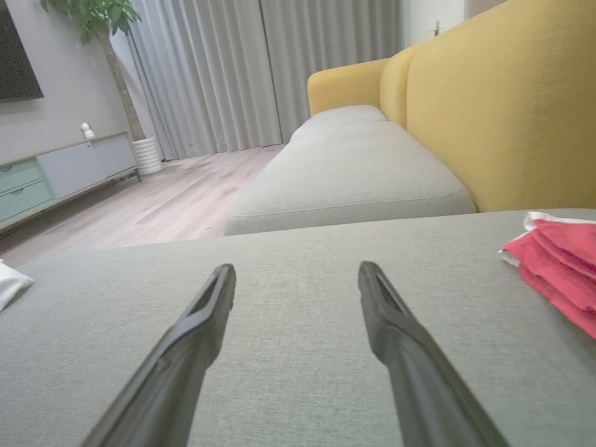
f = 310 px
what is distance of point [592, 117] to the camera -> It's roughly 18.3in from the lens.
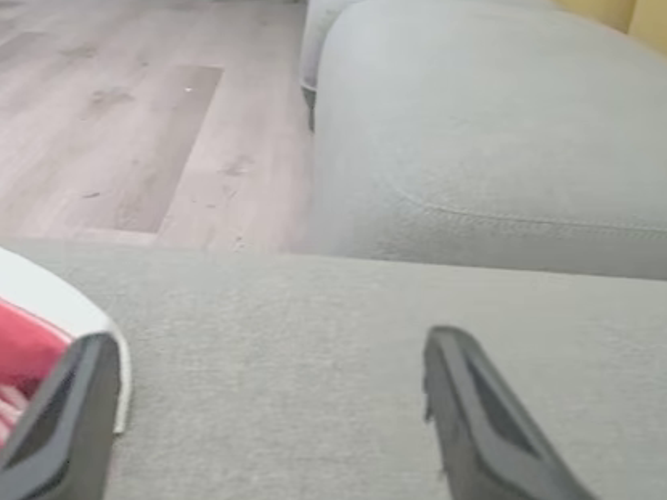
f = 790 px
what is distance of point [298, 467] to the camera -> It's roughly 11.5in from the lens.
